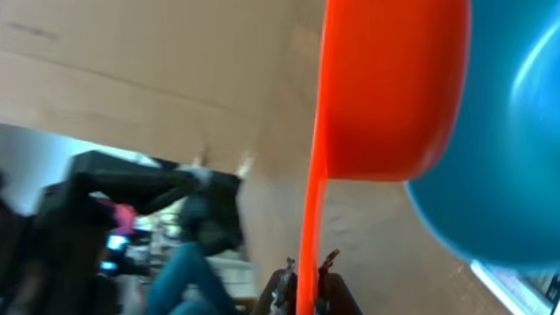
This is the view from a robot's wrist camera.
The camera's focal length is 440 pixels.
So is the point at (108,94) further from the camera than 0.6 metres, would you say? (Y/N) Y
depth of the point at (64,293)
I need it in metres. Approximately 0.283 metres
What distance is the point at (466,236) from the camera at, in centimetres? Approximately 18.8 centimetres
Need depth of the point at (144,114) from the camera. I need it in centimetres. Approximately 95.0 centimetres
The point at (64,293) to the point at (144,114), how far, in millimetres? Approximately 705 millimetres
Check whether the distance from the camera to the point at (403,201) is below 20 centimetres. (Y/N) N
